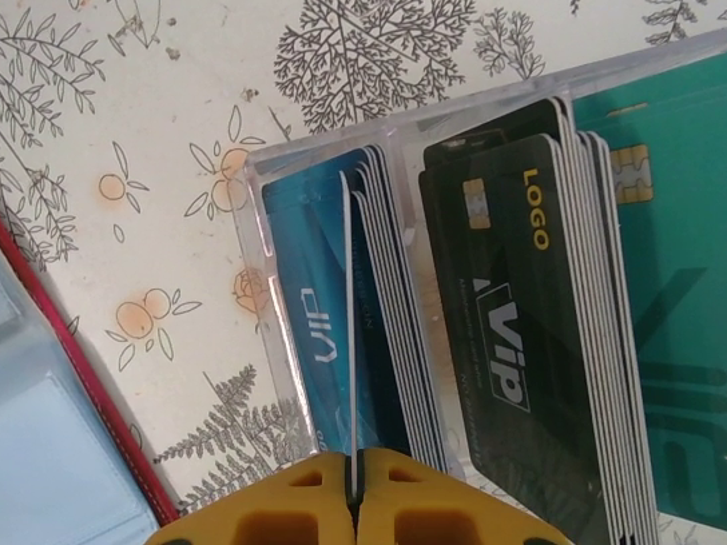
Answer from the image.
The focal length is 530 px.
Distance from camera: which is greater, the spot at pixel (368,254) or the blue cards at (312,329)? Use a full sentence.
Between the spot at pixel (368,254) and the blue cards at (312,329), the one lying at greater depth is the blue cards at (312,329).
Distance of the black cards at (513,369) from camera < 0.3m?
yes
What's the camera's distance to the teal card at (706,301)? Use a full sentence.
Relative to the camera, the teal card at (706,301) sits at a depth of 0.101m.
